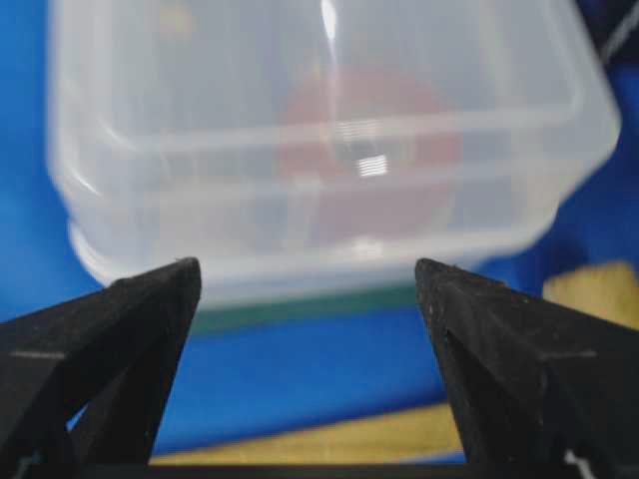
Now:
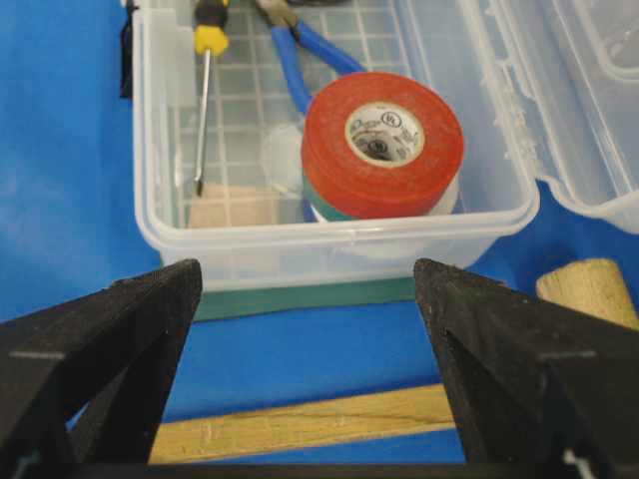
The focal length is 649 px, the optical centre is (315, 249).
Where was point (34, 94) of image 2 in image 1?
out of view
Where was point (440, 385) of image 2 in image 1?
[435, 406]
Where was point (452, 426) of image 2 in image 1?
[448, 455]
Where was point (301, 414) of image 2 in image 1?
[281, 447]
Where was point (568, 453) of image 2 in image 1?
on the gripper
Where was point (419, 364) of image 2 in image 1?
[412, 380]
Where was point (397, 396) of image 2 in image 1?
[387, 423]
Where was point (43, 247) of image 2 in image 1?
out of view
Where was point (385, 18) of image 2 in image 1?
out of view
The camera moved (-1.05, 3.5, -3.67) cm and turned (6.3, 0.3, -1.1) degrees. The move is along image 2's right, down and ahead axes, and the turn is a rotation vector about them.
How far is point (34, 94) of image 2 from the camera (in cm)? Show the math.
Same point in image 1: out of view, so can't triangulate
Depth by eye ≈ 37.9 cm
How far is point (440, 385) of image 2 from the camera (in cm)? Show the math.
Same point in image 1: (435, 406)
Lens distortion: small
Without the rotation = (435, 406) rotated by (-6.3, -0.3, 1.1) degrees = (432, 486)
Disparity in y = 486 - 385 = 101 px
Pixels from centre = 486 - 249 = 237 px
Depth = (focal length × move down - pixels from centre × move ahead) / disparity = (649 × 3.5 - 237 × (-3.67)) / 101 = (2271.5 - (-869.79)) / 101 = 3141.29 / 101 = 31.1 cm
